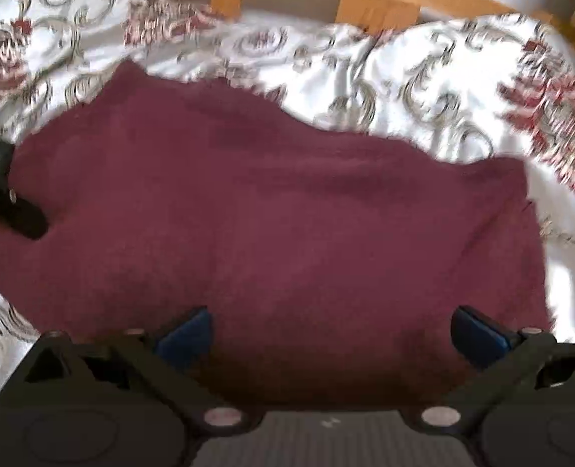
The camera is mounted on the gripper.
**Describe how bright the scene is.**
Bright and evenly lit

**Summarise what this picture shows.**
A plain maroon cloth lies spread over white fabric with a floral and scroll pattern, with a dark gripper with blue tips in the foreground.

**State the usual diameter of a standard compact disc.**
12 cm

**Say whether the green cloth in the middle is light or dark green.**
It's not green, it's maroon

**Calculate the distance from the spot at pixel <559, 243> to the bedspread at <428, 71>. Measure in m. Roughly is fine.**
0.23

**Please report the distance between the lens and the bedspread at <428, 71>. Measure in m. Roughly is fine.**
0.36

